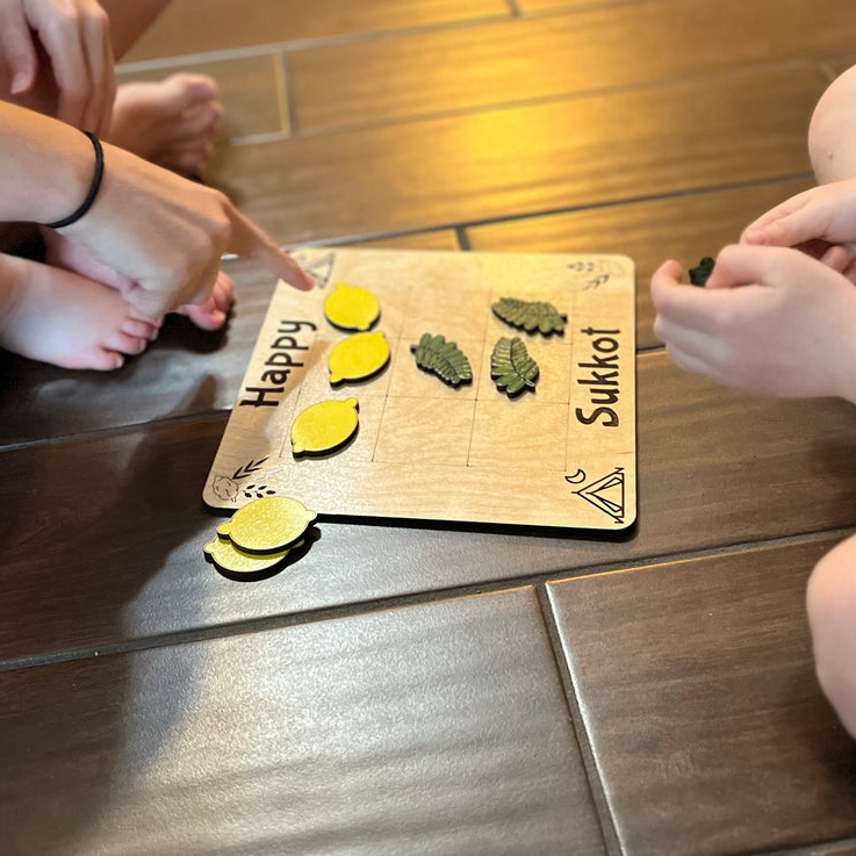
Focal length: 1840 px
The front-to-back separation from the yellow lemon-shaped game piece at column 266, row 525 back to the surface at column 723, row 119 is 33.8 cm.
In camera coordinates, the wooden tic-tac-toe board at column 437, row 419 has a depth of 108.6 cm.
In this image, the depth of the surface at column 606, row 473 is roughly 104.3 cm.
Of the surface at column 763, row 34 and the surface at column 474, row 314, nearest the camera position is the surface at column 474, row 314.
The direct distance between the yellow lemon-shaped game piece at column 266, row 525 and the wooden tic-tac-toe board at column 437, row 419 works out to 12.7 cm.
